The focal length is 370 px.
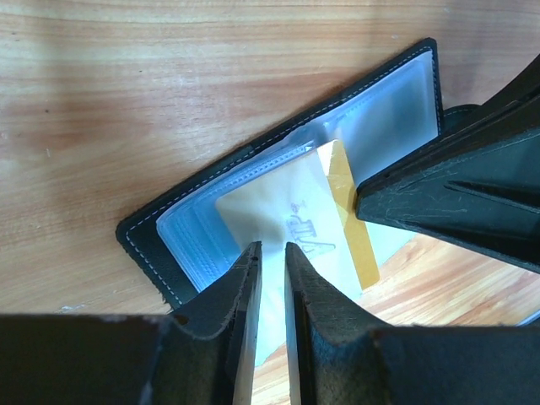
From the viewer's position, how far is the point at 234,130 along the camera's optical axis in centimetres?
13.5

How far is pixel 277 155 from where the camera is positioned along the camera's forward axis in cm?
14.0

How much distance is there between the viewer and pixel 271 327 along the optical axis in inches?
6.66

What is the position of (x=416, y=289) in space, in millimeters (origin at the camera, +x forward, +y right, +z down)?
(249, 101, 60)

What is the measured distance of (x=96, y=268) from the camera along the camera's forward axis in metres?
0.129

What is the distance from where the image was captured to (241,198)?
0.462ft

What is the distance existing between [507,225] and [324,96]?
0.089 metres

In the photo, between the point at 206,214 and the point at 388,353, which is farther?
the point at 206,214

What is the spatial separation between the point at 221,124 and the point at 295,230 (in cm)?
5.3

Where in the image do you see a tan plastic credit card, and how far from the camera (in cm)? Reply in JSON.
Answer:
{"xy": [294, 221], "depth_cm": 15.1}

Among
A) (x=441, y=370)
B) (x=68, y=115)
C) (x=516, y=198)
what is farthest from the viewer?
(x=516, y=198)

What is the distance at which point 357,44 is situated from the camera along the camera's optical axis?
0.484ft

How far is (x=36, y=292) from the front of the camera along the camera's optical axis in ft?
0.400

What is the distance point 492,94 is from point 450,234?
0.112 metres

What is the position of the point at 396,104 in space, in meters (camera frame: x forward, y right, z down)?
(0.167, 0.058, -0.045)

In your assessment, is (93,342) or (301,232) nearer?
(93,342)

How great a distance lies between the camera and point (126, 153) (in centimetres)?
11.9

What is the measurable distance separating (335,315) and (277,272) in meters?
0.083
